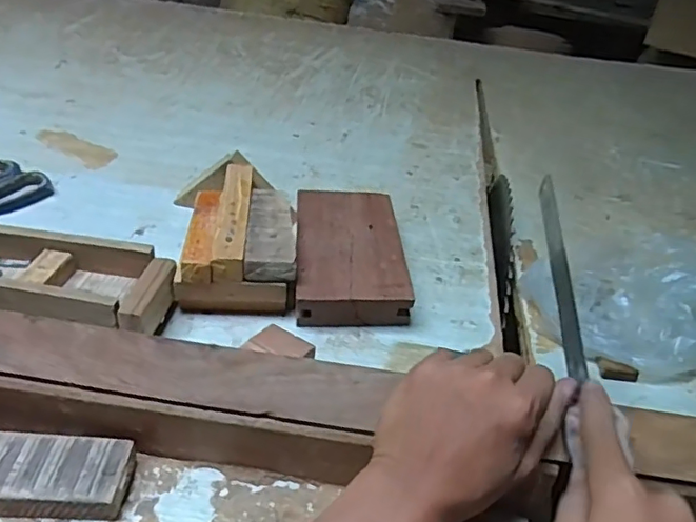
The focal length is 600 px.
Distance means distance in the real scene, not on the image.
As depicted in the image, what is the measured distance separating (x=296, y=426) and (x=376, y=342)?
5.53 inches

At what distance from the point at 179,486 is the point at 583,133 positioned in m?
0.722

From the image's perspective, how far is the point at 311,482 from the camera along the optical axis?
36.6 cm

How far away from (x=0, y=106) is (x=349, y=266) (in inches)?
20.72

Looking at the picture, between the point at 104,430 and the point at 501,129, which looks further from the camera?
the point at 501,129

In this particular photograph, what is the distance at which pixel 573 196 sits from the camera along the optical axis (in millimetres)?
690

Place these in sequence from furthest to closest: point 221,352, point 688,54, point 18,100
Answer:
point 688,54
point 18,100
point 221,352

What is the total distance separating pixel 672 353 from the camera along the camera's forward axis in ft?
1.496

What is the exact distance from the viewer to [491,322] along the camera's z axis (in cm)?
50.0

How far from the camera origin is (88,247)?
469 mm

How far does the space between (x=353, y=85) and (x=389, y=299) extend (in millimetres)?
545

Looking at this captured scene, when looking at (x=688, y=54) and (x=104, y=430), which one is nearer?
(x=104, y=430)

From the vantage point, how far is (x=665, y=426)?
331 millimetres

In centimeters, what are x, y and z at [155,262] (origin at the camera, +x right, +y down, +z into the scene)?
(-14.8, 0.1, 45.9)

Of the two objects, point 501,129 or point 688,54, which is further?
point 688,54

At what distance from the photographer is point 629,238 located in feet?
2.040

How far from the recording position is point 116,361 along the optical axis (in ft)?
1.135

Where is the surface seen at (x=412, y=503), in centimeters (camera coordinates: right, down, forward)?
(3.1, 11.6, 28.6)

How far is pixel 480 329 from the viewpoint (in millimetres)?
491

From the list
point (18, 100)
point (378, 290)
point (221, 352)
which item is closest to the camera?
point (221, 352)

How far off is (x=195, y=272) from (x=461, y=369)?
0.223 meters

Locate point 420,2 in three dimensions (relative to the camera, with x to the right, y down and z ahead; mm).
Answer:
(191, -679, 1572)

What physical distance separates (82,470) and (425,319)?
10.86 inches
